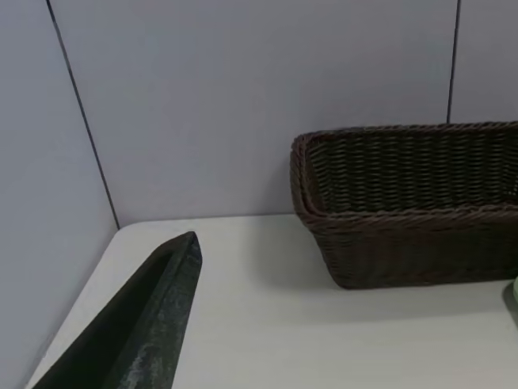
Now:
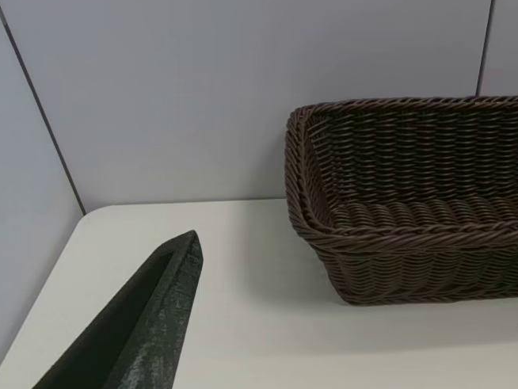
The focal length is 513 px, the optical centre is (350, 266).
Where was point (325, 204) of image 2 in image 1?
[323, 212]
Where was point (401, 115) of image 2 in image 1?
[385, 139]
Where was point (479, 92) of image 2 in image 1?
[449, 120]
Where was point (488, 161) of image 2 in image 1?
[460, 177]
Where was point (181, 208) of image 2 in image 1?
[202, 223]
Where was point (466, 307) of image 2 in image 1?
[441, 290]
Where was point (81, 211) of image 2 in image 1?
[116, 226]
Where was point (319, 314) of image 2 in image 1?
[318, 297]
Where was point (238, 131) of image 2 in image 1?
[251, 156]
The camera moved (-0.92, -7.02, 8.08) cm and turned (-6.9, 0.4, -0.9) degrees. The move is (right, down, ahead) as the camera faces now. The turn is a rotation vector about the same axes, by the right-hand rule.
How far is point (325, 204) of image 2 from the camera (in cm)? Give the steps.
Match in image 1: (323, 212)
Lens distortion: small
Corrected for the turn = (323, 212) rotated by (6.9, -0.4, 0.9) degrees = (320, 148)
Parallax in y = 148 - 204 = -56 px
Pixels from centre = 148 - 266 = -118 px
Depth = (focal length × move down - pixels from centre × move ahead) / parallax = (513 × (-7.02) - (-118) × 8.08) / (-56) = (-3601.26 - (-953.44)) / (-56) = -2647.82 / (-56) = 47.3 cm
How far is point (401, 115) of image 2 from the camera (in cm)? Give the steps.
Match in image 1: (385, 139)
Lens distortion: small
Corrected for the turn = (385, 139) rotated by (6.9, -0.4, 0.9) degrees = (385, 72)
Parallax in y = 72 - 115 = -43 px
Pixels from centre = 72 - 266 = -194 px
Depth = (focal length × move down - pixels from centre × move ahead) / parallax = (513 × (-7.02) - (-194) × 8.08) / (-43) = (-3601.26 - (-1567.52)) / (-43) = -2033.74 / (-43) = 47.3 cm
